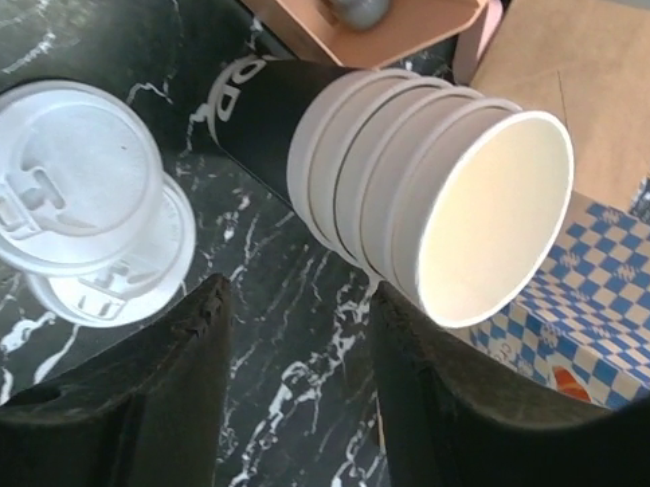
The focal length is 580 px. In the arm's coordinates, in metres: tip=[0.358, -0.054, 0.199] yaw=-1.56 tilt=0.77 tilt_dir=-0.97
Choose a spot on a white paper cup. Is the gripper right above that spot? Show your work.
White paper cup: at (482, 203)
Going straight down, the gripper lands at: (80, 127)
Offset right in the picture ≈ 0.101 m
Offset up in the picture ≈ -0.014 m
Picture right, in the arm's axes = (cos(yaw), sin(yaw)) = (cos(-1.56), sin(-1.56)) = (0.011, -1.000)
Picture up, in the arm's axes = (-sin(yaw), cos(yaw)) = (1.000, 0.011)
Move = offset right · picture right + offset up · picture up = 0.101 · (0.011, -1.000) + (-0.014) · (1.000, 0.011) = (-0.013, -0.101) m
Target = tip + move = (0.358, -0.054) + (-0.013, -0.101) = (0.345, -0.155) m
Distance to move = √((-0.013)² + (-0.101)²) = 0.102 m
Lined up (within 0.02 m)? 0.102 ≥ 0.02, so no
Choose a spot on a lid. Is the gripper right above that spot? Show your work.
Lid: at (59, 172)
Going straight down, the gripper lands at: (80, 127)
Offset right in the picture ≈ -0.014 m
Offset up in the picture ≈ -0.016 m
Picture right, in the arm's axes = (cos(yaw), sin(yaw)) = (cos(-1.56), sin(-1.56)) = (0.011, -1.000)
Picture up, in the arm's axes = (-sin(yaw), cos(yaw)) = (1.000, 0.011)
Move = offset right · picture right + offset up · picture up = -0.014 · (0.011, -1.000) + (-0.016) · (1.000, 0.011) = (-0.016, 0.014) m
Target = tip + move = (0.358, -0.054) + (-0.016, 0.014) = (0.342, -0.040) m
Distance to move = √((-0.016)² + 0.014²) = 0.021 m
Lined up (within 0.02 m)? 0.021 ≥ 0.02, so no
